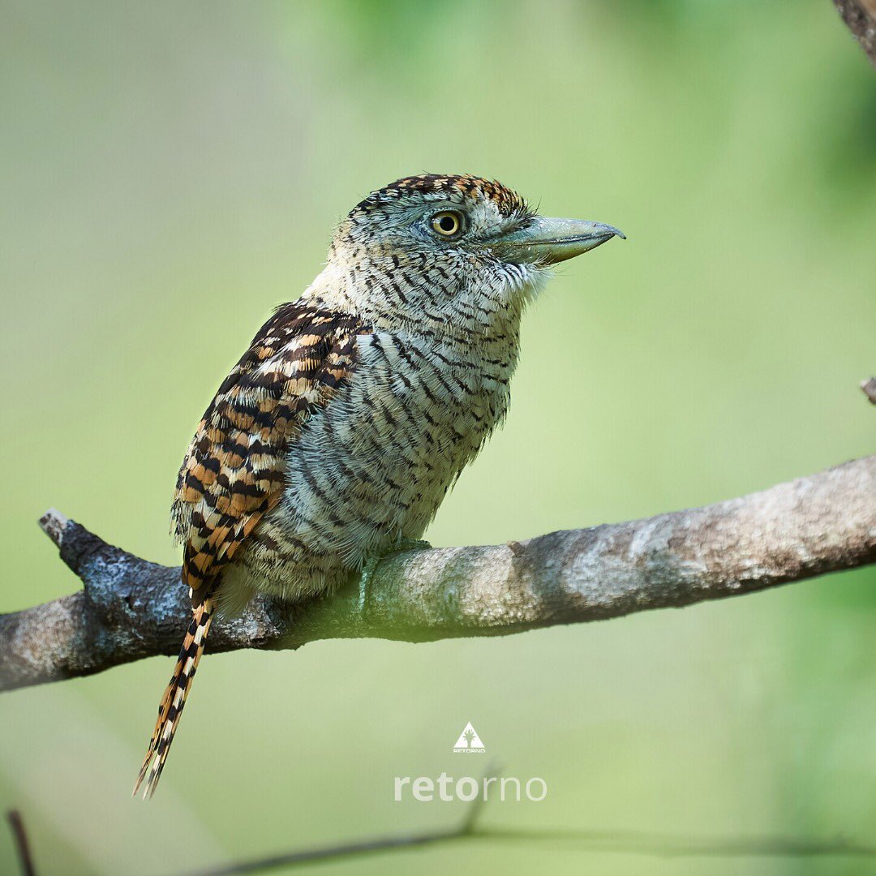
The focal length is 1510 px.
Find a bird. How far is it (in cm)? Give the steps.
Location: (358, 401)
Endpoints: (134, 791), (511, 191)
Span in the image = √((511 - 134)² + (791 - 191)²) = 709 px
Actual span ≈ 19.0 cm
Distance = focal length × actual span / span in the image = 1510 × 19.0 / 709 = 40.5 cm
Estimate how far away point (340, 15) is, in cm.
49.4
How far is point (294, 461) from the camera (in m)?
0.397
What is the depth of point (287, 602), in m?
0.415
